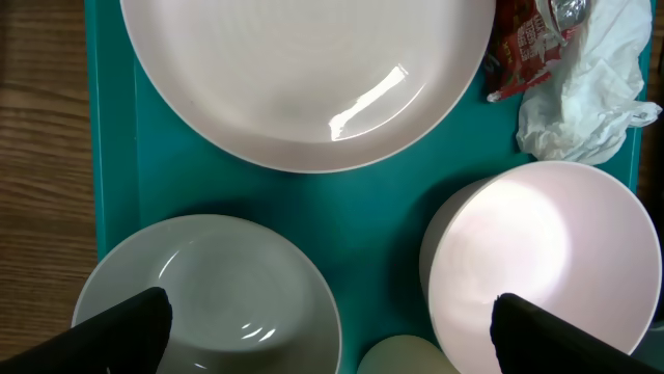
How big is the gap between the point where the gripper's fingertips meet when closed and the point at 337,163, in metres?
0.095

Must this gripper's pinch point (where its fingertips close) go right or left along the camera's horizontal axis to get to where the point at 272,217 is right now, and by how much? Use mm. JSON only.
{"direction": "left", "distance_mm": 34}

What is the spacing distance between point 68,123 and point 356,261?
7.03 inches

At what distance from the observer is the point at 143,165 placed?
0.610 feet

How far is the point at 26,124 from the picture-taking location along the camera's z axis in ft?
0.599

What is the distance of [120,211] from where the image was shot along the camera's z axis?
0.180 metres

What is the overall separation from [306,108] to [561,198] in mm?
154

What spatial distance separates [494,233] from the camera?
203mm

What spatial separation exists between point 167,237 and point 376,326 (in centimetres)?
12.9

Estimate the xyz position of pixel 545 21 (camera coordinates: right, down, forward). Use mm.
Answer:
(92, -72, 144)

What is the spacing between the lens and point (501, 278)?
207mm

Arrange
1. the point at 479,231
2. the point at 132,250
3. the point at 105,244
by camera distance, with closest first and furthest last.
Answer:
1. the point at 132,250
2. the point at 105,244
3. the point at 479,231

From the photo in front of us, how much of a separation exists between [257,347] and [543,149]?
200 millimetres

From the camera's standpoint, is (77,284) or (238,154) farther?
(77,284)

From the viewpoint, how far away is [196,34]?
17.7 cm

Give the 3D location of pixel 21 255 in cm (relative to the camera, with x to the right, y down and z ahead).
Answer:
(-17.6, 3.8, 18.9)

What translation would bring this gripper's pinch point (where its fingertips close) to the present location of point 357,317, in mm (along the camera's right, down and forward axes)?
(16, 44, 107)

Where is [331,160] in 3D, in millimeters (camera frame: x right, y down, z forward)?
(-1, -15, 180)

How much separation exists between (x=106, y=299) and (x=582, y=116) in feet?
0.837

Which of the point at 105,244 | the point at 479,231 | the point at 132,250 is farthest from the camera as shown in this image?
the point at 479,231

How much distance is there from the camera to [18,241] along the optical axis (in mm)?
188

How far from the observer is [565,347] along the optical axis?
67mm

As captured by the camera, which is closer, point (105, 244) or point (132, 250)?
point (132, 250)

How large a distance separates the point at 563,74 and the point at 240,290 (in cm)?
20.2

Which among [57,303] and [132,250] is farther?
[57,303]

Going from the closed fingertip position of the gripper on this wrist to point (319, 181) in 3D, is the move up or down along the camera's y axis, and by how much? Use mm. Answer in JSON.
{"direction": "up", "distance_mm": 38}

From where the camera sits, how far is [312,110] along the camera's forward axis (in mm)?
188
